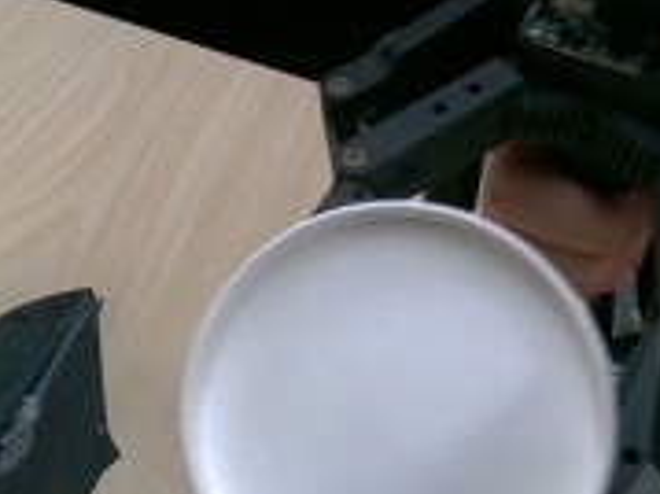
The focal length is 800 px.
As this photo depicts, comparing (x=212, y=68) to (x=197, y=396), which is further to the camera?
(x=212, y=68)

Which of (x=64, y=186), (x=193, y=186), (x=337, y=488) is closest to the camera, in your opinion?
(x=337, y=488)

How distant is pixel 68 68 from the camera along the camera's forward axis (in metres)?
0.441

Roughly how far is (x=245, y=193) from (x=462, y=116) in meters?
0.225

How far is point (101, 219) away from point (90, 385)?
0.273m

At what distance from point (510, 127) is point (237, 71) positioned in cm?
33.0

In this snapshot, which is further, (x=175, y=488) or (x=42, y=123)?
(x=42, y=123)

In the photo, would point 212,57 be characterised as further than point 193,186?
Yes

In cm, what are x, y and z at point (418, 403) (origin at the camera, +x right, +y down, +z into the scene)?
(1.1, 1.9, 9.7)

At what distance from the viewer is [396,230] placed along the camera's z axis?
10.3 centimetres

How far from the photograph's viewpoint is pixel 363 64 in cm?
19.6

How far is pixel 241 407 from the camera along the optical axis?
0.333ft

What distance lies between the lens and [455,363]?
98 millimetres

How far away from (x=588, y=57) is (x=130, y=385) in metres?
0.187

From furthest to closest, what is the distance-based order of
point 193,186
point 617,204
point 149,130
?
point 149,130, point 193,186, point 617,204

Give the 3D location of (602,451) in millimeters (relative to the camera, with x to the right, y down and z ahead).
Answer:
(31, 23, 91)

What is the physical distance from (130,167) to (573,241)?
0.238 m

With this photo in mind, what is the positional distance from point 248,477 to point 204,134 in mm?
345

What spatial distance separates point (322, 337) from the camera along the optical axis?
0.102 m

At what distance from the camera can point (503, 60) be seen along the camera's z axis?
21.0cm

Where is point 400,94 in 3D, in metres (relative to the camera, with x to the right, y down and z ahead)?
(0.017, -0.037, 0.197)

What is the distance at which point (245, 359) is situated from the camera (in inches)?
4.06

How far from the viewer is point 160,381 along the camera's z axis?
288mm
